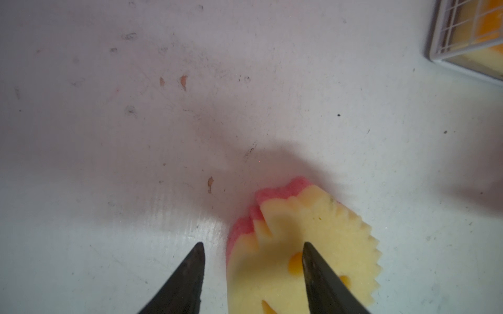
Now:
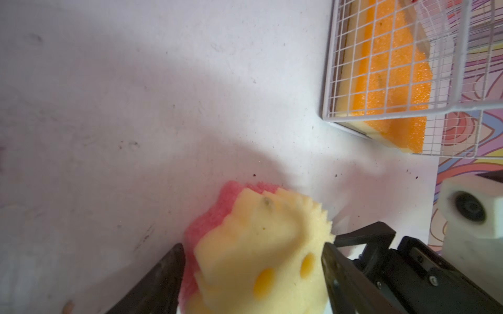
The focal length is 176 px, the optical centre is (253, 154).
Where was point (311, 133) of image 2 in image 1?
[412, 76]
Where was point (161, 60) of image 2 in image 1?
[266, 11]
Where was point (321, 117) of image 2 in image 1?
[428, 57]
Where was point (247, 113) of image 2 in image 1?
[335, 54]
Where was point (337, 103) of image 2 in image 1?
[454, 34]
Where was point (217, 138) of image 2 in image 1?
[306, 77]
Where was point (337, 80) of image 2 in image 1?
[458, 4]
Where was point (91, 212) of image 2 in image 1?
[221, 124]
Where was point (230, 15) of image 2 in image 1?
out of view
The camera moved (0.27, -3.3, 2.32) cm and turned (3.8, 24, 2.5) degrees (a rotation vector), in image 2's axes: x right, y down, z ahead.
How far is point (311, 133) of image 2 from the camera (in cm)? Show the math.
Match in image 1: (412, 76)
Lens distortion: small, but non-square pixels can throw off triangulation
Depth ~ 15.7 cm
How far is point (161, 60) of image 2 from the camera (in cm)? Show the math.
Match in image 1: (266, 11)
Lens distortion: small, but non-square pixels can throw off triangulation
Depth ~ 8.5 cm
